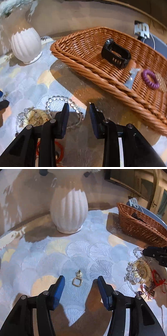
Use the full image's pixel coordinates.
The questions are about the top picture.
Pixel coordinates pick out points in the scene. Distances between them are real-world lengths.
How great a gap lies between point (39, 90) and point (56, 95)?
0.042m

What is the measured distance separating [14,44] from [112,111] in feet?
0.889

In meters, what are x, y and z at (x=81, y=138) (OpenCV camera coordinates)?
(-0.001, 0.080, 0.099)

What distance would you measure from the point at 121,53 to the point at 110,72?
6.4 cm

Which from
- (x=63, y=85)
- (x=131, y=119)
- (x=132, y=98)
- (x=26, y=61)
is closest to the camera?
(x=132, y=98)

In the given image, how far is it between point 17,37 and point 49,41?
0.137m

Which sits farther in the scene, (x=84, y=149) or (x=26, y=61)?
(x=26, y=61)

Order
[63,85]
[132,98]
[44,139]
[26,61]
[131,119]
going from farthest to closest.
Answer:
[26,61], [63,85], [131,119], [132,98], [44,139]

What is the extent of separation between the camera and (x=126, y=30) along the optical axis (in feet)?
1.030

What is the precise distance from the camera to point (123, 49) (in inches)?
6.22

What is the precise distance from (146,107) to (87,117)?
87mm

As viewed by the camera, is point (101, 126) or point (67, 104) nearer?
point (101, 126)

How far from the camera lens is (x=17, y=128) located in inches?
3.90

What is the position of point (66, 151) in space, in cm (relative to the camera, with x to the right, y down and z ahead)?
(-2.4, 9.9, 8.6)

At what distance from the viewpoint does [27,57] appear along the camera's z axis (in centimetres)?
18.4

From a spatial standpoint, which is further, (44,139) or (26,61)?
(26,61)

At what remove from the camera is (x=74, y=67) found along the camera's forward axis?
0.095 meters

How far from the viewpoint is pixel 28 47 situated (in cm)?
16.2

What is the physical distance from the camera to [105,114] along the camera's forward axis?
4.73 inches

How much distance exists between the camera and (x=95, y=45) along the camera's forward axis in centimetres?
21.4

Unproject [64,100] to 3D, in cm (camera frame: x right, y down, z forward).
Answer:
(-3.3, 3.0, 13.7)

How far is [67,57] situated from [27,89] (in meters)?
0.125

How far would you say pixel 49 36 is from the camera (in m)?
0.259
